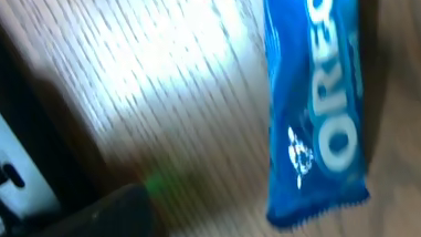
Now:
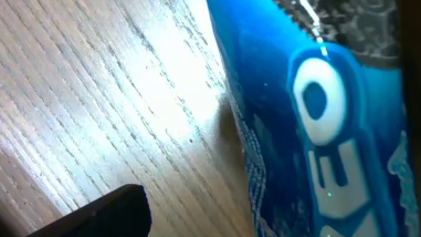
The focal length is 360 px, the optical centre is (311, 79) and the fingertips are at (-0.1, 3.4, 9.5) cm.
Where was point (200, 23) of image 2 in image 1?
out of view
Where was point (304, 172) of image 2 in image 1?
[307, 38]
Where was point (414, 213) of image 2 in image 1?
[360, 75]
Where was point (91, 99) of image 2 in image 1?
[161, 21]
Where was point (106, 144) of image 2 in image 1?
[167, 56]
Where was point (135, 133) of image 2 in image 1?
[188, 47]
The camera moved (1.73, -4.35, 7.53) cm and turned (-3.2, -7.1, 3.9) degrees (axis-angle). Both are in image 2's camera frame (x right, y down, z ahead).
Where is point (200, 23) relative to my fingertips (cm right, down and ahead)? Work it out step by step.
Same point in image 1: out of view, so can't triangulate
Depth ≈ 10.8 cm
Right of the camera = (x − centre x) × depth / focal length = (200 − 311) × 10.8 / 360 = -3.3 cm
Down from the camera = (y − centre y) × depth / focal length = (23 − 79) × 10.8 / 360 = -1.7 cm
Offset = (right, down, depth) − fingertips = (-3.3, -1.7, 10.8) − (-0.1, 3.4, 9.5) = (-3.2, -5.1, 1.3) cm
Between the fingers? no
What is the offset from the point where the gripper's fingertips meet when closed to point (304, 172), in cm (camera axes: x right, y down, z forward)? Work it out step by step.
Same point in image 1: (307, 38)
Lens distortion: small
Without the rotation = (307, 38) rotated by (3.2, 7.1, -3.9) degrees = (348, 16)
Disparity in y = 16 − 172 = -156 px
Pixels from centre = 16 − 79 = -63 px
Depth = (focal length × move down − pixels from centre × move ahead) / disparity = (360 × (-4.35) − (-63) × 7.53) / (-156) = (-1566 − (-474.39)) / (-156) = -1091.61 / (-156) = 7.0 cm
Right of the camera = (x − centre x) × depth / focal length = (304 − 311) × 7.0 / 360 = -0.1 cm
Down from the camera = (y − centre y) × depth / focal length = (172 − 79) × 7.0 / 360 = 1.8 cm
Offset = (right, down, depth) − fingertips = (-0.1, 1.8, 7.0) − (-0.1, 3.4, 9.5) = (0.0, -1.6, -2.5) cm
Between the fingers? no
